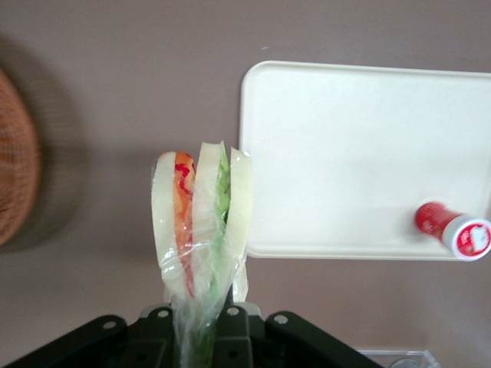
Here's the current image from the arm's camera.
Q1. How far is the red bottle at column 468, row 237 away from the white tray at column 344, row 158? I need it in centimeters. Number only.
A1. 17.5

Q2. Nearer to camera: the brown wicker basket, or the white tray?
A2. brown wicker basket

